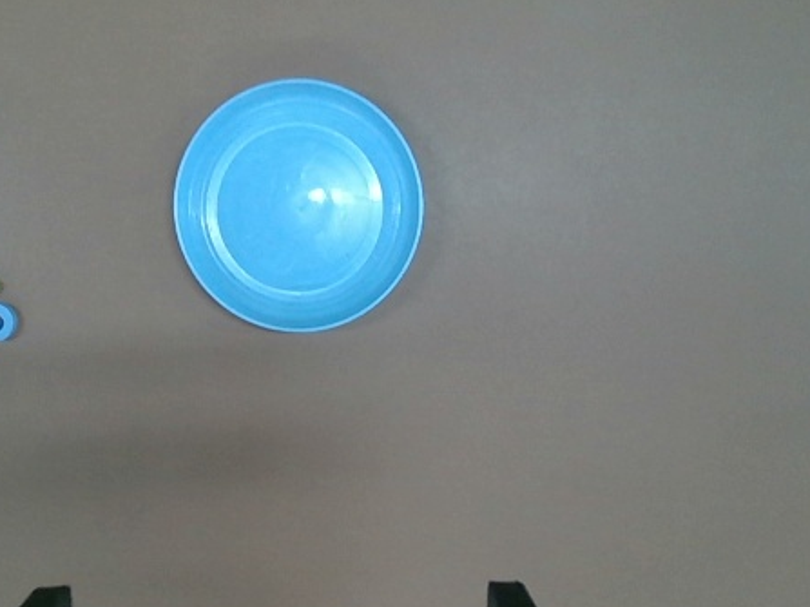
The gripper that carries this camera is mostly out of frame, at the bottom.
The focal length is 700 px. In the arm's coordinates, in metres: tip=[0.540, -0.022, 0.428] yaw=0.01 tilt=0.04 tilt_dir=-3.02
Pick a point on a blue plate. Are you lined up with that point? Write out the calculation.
Blue plate: pixel (299, 187)
Where the gripper would land: (331, 348)
Gap right in the image ≈ -0.024 m
Gap up in the image ≈ 0.133 m
Image right, in the arm's axes = (cos(yaw), sin(yaw)) = (cos(0.01), sin(0.01)) = (1.000, 0.010)
Image up, in the arm's axes = (-sin(yaw), cos(yaw)) = (-0.010, 1.000)
Move = gap right * image right + gap up * image up = -0.024 * (1.000, 0.010) + 0.133 * (-0.010, 1.000) = (-0.025, 0.133) m
Goal = tip + move = (0.540, -0.022) + (-0.025, 0.133) = (0.515, 0.111) m
Length of the move = sqrt((-0.025)^2 + 0.133^2) = 0.135 m
Lined up (within 0.02 m)? 0.135 >= 0.02, so no
